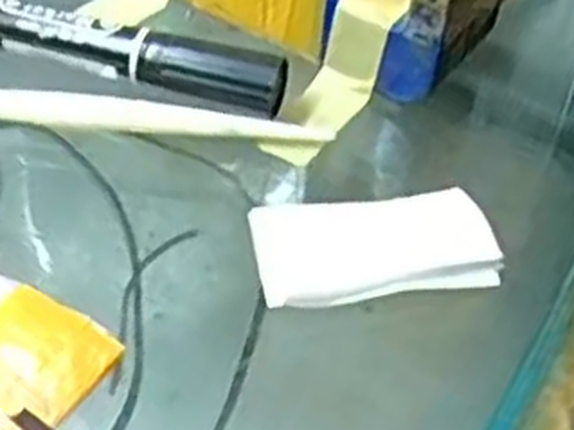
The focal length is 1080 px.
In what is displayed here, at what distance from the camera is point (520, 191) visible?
59.4cm

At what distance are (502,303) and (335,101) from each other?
8.82 inches

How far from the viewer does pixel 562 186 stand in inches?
23.66

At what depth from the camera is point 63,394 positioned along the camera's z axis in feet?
0.894

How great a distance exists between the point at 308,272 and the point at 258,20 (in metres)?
0.111

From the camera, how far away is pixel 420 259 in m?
0.312

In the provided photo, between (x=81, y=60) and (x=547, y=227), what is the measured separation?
0.314 m

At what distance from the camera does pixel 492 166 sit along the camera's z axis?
597 millimetres

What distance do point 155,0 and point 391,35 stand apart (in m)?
0.100

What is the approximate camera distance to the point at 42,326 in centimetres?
28.7

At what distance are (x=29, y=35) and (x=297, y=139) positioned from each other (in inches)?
3.81

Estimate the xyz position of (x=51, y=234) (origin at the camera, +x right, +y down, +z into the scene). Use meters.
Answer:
(-0.119, 0.010, 0.546)

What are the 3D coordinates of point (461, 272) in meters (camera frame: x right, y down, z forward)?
(0.050, 0.016, 0.310)

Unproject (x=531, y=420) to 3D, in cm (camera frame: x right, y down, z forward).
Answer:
(6.6, 5.5, 29.2)

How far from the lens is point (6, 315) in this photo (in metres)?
0.288

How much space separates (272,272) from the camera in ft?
1.009

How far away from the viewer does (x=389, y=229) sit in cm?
32.4
